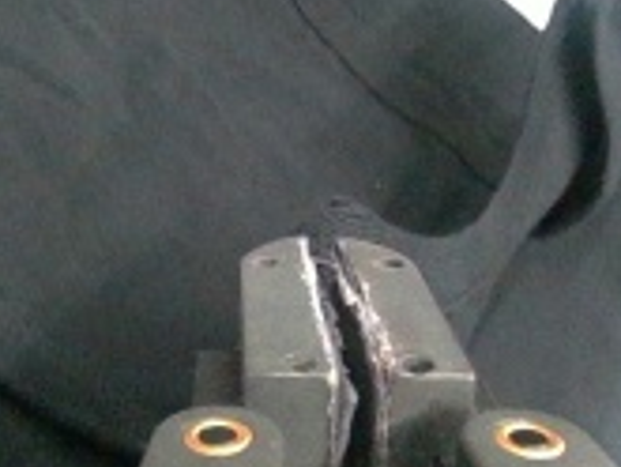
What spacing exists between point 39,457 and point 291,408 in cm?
8.9

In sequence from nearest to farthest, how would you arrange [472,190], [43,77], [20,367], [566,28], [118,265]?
[20,367] < [118,265] < [43,77] < [566,28] < [472,190]

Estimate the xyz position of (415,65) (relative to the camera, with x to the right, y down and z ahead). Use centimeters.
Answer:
(3.5, -5.7, 28.5)

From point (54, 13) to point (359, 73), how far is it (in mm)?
97

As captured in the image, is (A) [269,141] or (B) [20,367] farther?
(A) [269,141]

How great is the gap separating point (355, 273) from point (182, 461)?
44 millimetres

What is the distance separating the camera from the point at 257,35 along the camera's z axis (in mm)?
255

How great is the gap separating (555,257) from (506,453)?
0.198 m

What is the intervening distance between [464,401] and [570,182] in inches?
7.07

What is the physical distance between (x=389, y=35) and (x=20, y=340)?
0.180 metres

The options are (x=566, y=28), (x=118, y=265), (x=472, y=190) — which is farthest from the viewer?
(x=472, y=190)

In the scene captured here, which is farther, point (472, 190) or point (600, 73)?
point (472, 190)

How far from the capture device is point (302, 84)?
25.0 centimetres

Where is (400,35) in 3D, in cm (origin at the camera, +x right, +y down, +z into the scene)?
(3.1, -6.9, 29.3)

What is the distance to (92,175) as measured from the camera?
19.4 cm

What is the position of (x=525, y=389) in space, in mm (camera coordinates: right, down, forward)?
(56, 42, 220)

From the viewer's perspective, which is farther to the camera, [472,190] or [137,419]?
[472,190]

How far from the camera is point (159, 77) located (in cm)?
22.4

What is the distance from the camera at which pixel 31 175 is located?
7.32 inches

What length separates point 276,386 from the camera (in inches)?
3.04

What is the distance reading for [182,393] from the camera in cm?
17.0

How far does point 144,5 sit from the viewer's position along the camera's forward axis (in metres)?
0.238

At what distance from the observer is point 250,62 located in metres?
0.245
